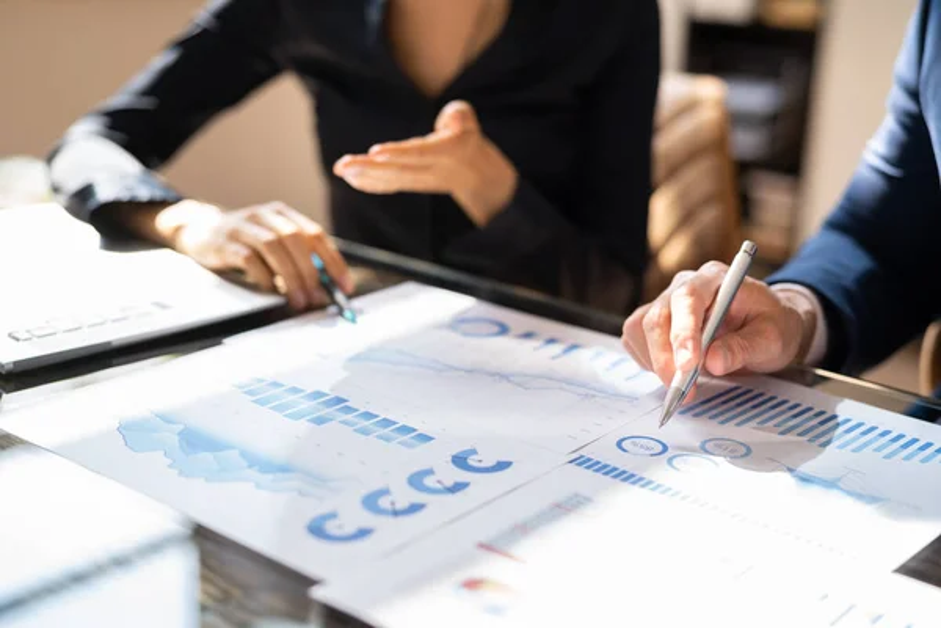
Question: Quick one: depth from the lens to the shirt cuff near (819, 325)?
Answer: 1092 millimeters

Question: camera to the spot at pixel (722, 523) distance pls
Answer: 820 millimeters

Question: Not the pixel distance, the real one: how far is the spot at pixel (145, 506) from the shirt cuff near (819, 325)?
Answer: 508 millimeters

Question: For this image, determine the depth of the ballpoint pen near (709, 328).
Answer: 969 millimeters

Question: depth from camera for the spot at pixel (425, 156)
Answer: 1216 millimeters

